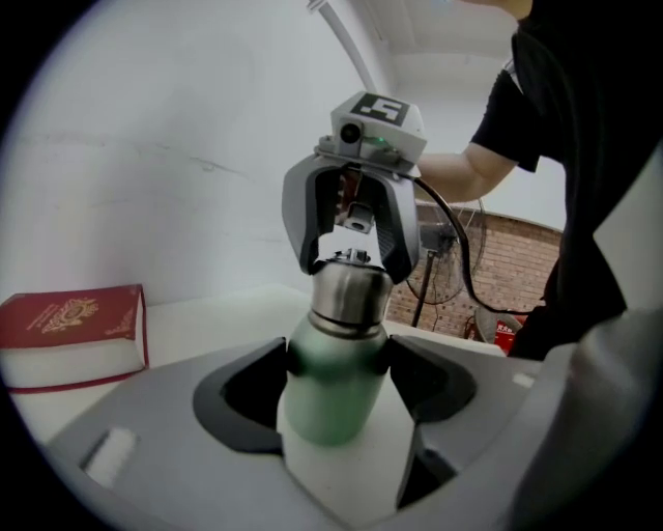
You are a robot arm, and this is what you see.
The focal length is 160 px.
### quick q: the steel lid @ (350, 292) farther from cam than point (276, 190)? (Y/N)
N

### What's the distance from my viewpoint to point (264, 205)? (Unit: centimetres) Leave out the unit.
38.6

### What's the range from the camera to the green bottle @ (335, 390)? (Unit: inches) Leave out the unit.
3.4

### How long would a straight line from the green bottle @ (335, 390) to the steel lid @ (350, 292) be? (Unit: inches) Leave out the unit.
2.7

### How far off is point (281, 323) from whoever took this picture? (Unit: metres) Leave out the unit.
0.276

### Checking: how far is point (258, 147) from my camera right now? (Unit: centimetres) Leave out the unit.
32.1

